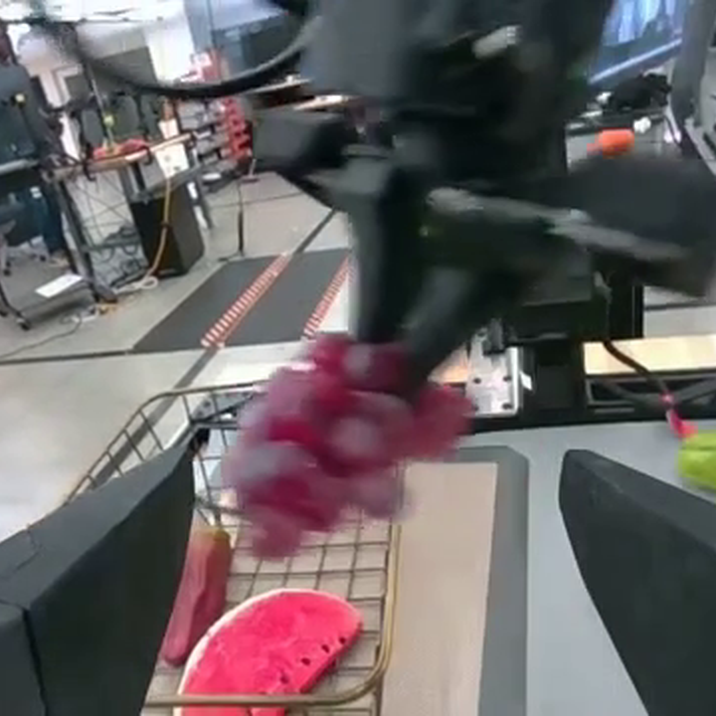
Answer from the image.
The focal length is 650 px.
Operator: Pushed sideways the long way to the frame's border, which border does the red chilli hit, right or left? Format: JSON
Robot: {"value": "right"}
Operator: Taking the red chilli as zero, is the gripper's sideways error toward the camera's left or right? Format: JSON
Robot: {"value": "right"}
